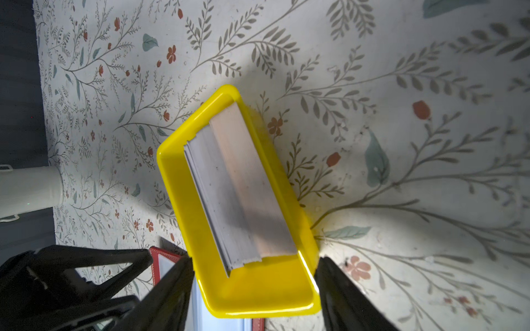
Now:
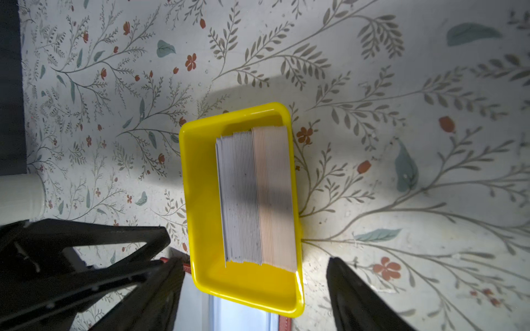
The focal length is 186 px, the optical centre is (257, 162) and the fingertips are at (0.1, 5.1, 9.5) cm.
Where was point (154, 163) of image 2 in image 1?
[144, 156]
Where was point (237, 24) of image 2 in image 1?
[211, 12]
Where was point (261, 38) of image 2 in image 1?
[233, 24]
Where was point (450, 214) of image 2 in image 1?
[424, 212]
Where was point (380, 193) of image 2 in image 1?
[350, 187]
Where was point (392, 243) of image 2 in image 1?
[362, 241]
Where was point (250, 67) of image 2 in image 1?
[223, 56]
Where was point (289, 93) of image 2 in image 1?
[260, 82]
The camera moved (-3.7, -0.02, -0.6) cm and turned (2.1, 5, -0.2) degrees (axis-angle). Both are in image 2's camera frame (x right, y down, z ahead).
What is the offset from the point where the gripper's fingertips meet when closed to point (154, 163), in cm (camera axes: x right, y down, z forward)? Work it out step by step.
In image 1: (144, 156)
Lens distortion: small
Without the rotation = (144, 156) rotated by (-2.1, -5, 0.2) degrees = (121, 162)
Disparity in x = 121 - 154 = -33 px
Pixels from centre = 121 - 257 = -136 px
Depth = (focal length * move right - pixels from centre * move ahead) / disparity = (186 * (-3.7) - (-136) * (-0.6)) / (-33) = (-688.2 - 81.6) / (-33) = -769.8 / (-33) = 23.3 cm
Right of the camera = (x - centre x) * depth / focal length = (154 - 257) * 23.3 / 186 = -12.9 cm
Down from the camera = (y - centre y) * depth / focal length = (163 - 162) * 23.3 / 186 = 0.1 cm
From the fingertips = (right, down, depth) - fingertips = (-12.9, 0.1, 23.3) - (0.1, 5.1, 9.5) = (-13.0, -5.0, 13.8) cm
Between the fingers? no
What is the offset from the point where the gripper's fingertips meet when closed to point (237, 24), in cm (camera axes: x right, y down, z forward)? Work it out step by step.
In image 1: (211, 12)
Lens distortion: small
Without the rotation = (211, 12) rotated by (-2.1, -5, 0.2) degrees = (195, 19)
Disparity in x = 195 - 237 = -42 px
Pixels from centre = 195 - 257 = -62 px
Depth = (focal length * move right - pixels from centre * move ahead) / disparity = (186 * (-3.7) - (-62) * (-0.6)) / (-42) = (-688.2 - 37.2) / (-42) = -725.4 / (-42) = 17.3 cm
Right of the camera ~ -1.8 cm
Down from the camera ~ -12.0 cm
From the fingertips = (right, down, depth) - fingertips = (-1.8, -12.0, 17.3) - (0.1, 5.1, 9.5) = (-1.9, -17.1, 7.8) cm
Between the fingers? no
